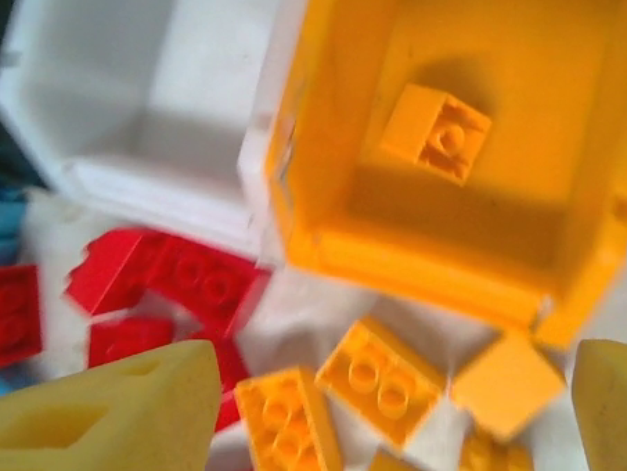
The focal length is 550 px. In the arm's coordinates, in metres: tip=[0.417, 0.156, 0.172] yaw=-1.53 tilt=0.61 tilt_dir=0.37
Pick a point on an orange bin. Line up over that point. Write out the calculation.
Orange bin: pixel (324, 58)
Going straight down, the gripper lands at: (463, 291)
Error right in the image ≈ -0.045 m
Error up in the image ≈ 0.084 m
Image right, in the arm's axes = (cos(yaw), sin(yaw)) = (cos(-1.53), sin(-1.53)) = (0.041, -0.999)
Image up, in the arm's axes = (-sin(yaw), cos(yaw)) = (0.999, 0.041)
Move = error right · image right + error up · image up = -0.045 · (0.041, -0.999) + 0.084 · (0.999, 0.041) = (0.082, 0.048) m
New position = tip + move = (0.417, 0.156) + (0.082, 0.048) = (0.499, 0.204) m
Distance to move = √(0.082² + 0.048²) = 0.095 m
Lined up before the move (within 0.02 m)? 0.095 ≥ 0.02, so no
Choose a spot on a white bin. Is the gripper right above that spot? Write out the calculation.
White bin: pixel (158, 31)
Going straight down, the gripper lands at: (463, 291)
Error right in the image ≈ -0.159 m
Error up in the image ≈ 0.127 m
Image right, in the arm's axes = (cos(yaw), sin(yaw)) = (cos(-1.53), sin(-1.53)) = (0.041, -0.999)
Image up, in the arm's axes = (-sin(yaw), cos(yaw)) = (0.999, 0.041)
Move = error right · image right + error up · image up = -0.159 · (0.041, -0.999) + 0.127 · (0.999, 0.041) = (0.120, 0.164) m
New position = tip + move = (0.417, 0.156) + (0.120, 0.164) = (0.537, 0.320) m
Distance to move = √(0.120² + 0.164²) = 0.203 m
Lined up (within 0.02 m)? 0.203 ≥ 0.02, so no
